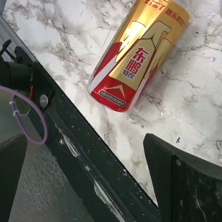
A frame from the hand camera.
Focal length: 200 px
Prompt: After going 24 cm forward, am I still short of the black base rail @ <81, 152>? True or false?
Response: false

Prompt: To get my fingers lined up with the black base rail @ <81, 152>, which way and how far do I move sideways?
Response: About 1.5 cm to the left.

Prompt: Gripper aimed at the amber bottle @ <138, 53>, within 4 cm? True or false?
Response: false

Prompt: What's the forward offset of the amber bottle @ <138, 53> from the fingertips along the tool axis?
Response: 11.6 cm from the fingertips.

